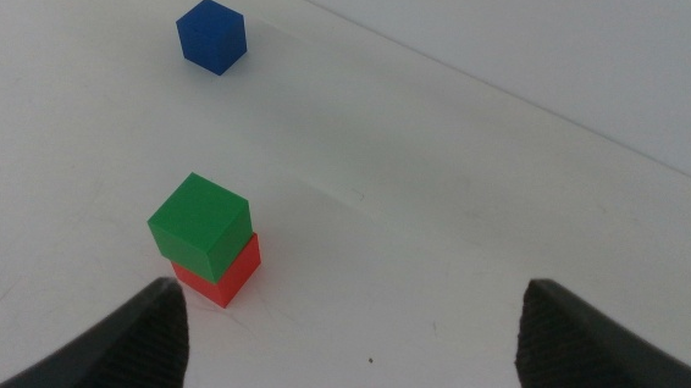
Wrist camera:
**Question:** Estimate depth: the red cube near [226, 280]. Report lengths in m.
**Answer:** 0.426 metres

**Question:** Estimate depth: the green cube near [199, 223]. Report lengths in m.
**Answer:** 0.386 metres

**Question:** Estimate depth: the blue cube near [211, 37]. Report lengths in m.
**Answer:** 0.568 metres

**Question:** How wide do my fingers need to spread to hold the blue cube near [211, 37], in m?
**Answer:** 0.078 metres

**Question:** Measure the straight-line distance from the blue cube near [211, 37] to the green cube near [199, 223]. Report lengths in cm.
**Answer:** 25.4 centimetres

